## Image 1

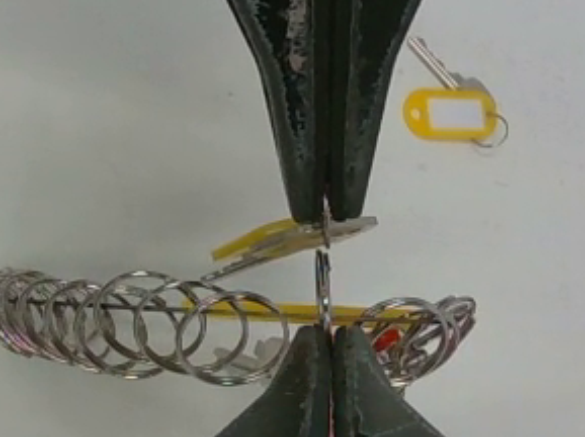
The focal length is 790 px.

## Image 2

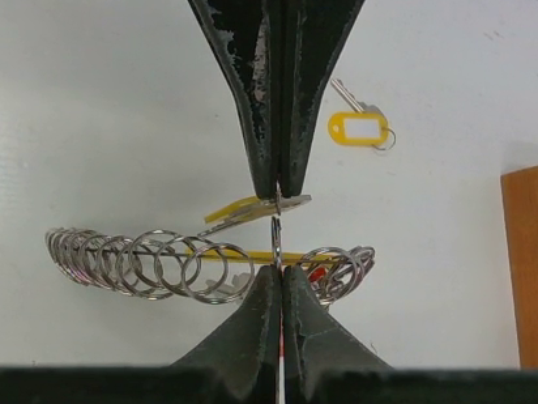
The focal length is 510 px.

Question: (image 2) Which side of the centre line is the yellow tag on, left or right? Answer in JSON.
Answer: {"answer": "right"}

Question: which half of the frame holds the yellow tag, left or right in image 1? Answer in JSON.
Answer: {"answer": "right"}

